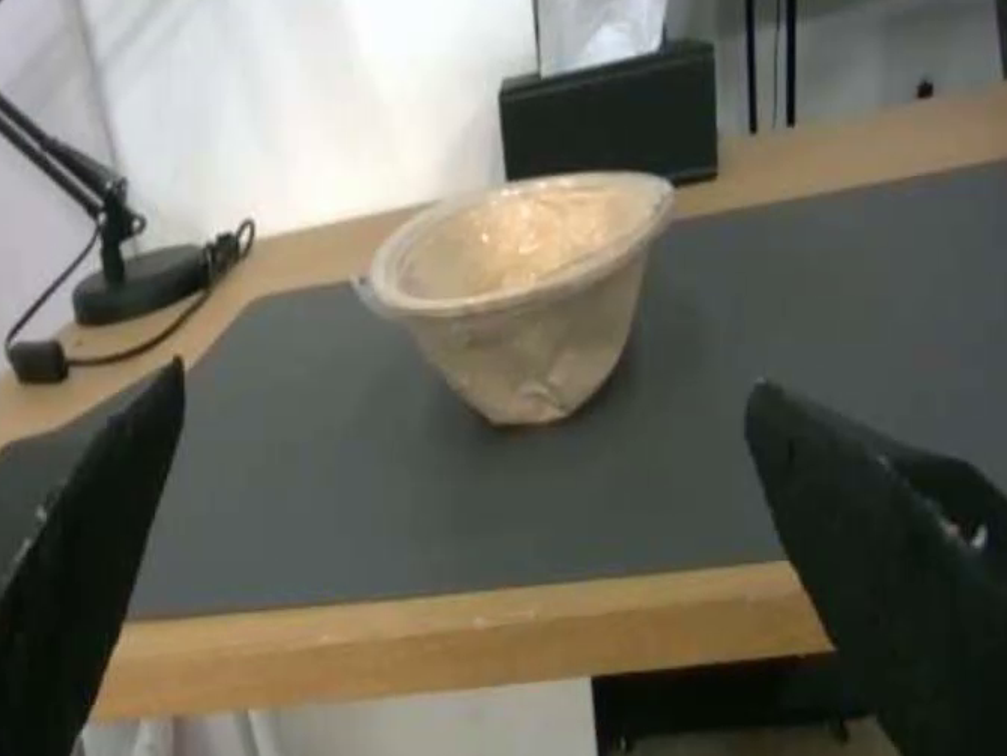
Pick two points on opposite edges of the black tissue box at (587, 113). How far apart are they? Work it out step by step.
Actual span ≈ 19.7 cm
Edge pixels: (499, 116), (716, 111)
Span in the image = √((716 - 499)² + (116 - 111)²) = 217 px
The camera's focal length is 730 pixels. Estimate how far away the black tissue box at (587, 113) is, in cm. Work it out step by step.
Distance from the camera = focal length · actual span / span in the image = 730 · 19.7 / 217 = 66.3 cm
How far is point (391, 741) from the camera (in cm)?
116.1
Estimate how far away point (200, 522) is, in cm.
37.7
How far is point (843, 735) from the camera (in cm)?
116.6
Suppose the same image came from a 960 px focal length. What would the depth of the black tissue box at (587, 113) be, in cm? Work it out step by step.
Distance from the camera = focal length · actual span / span in the image = 960 · 19.7 / 217 = 87.2 cm
